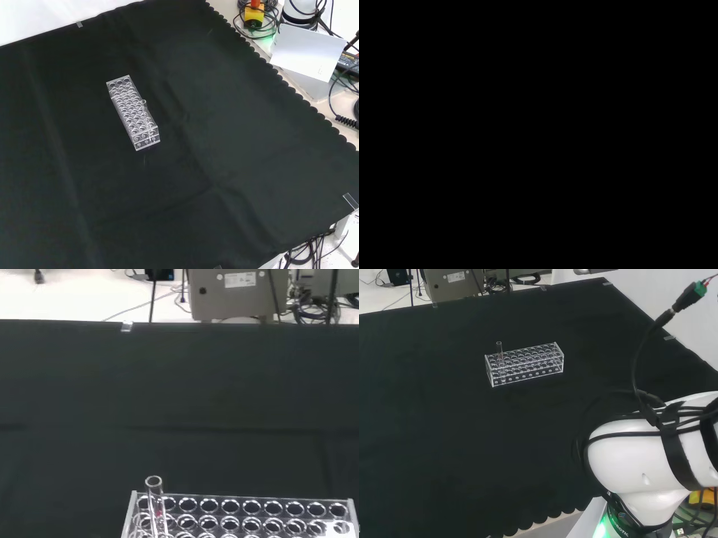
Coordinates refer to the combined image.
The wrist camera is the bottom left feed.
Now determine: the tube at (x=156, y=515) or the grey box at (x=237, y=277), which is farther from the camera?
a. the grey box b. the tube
a
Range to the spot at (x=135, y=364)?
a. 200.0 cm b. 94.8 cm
b
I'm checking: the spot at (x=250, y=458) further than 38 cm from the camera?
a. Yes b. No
a
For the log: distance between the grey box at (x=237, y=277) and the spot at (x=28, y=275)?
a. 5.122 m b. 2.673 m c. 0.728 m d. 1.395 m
d
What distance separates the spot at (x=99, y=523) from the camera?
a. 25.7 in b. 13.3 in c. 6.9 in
a
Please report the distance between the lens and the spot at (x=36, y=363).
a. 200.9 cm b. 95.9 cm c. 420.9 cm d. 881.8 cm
b
